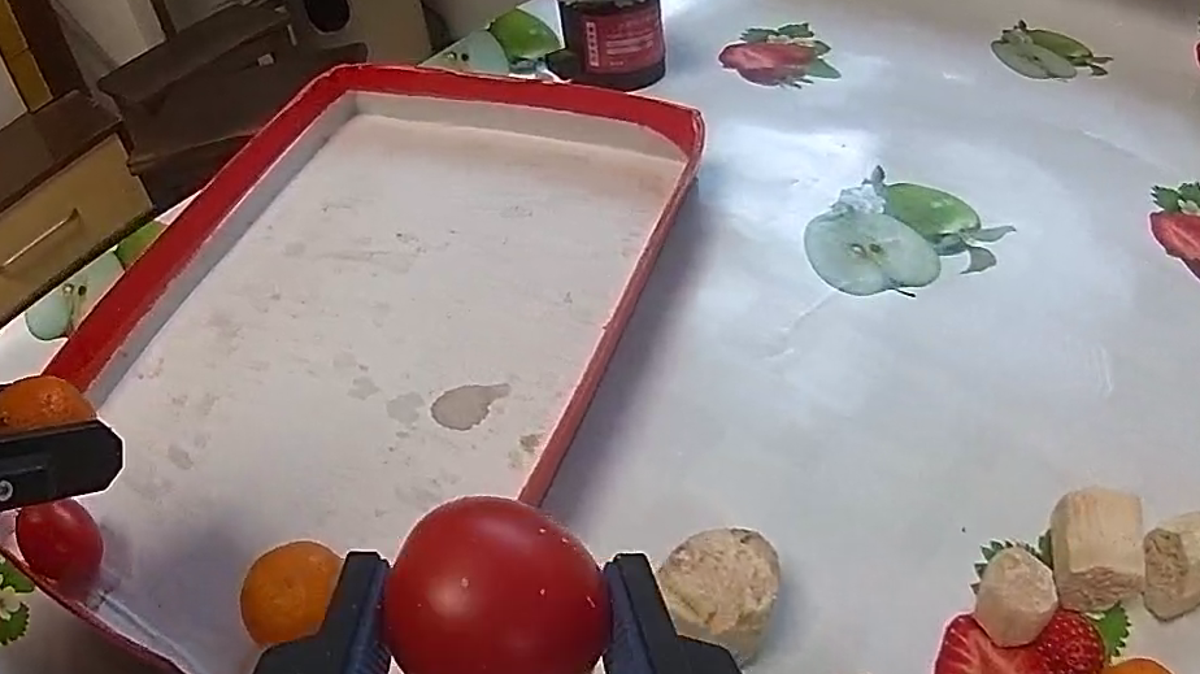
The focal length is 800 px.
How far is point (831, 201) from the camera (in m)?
0.329
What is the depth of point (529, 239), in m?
0.333
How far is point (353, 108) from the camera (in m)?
0.420
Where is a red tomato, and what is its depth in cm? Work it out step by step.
Pixel: (495, 604)
Endpoints: (401, 548), (588, 673)
Apparent size = sqrt((588 - 401)^2 + (673 - 548)^2) = 225 px
Real size: about 3.1 cm
Distance from the camera = focal length * real size / apparent size = 800 * 3.1 / 225 = 11.0 cm
